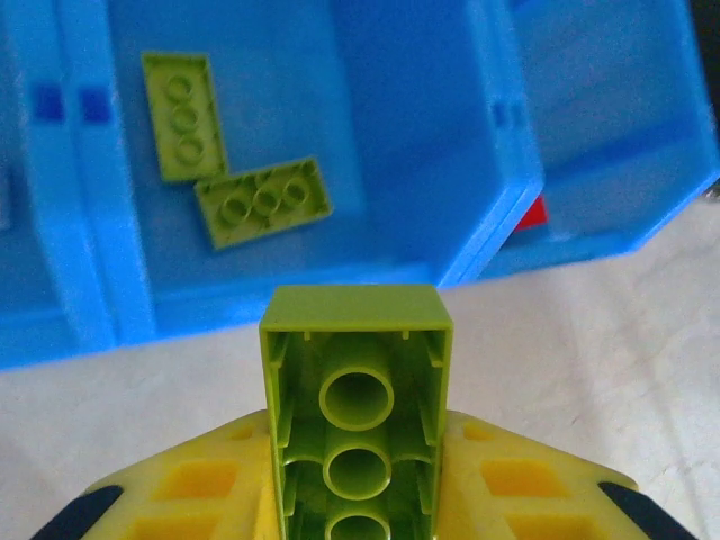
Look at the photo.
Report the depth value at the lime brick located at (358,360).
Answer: about 0.075 metres
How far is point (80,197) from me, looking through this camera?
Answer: about 0.111 metres
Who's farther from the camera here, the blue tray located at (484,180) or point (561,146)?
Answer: point (561,146)
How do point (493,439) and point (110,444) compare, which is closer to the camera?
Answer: point (493,439)
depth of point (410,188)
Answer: about 0.227 metres
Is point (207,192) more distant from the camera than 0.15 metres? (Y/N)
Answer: Y
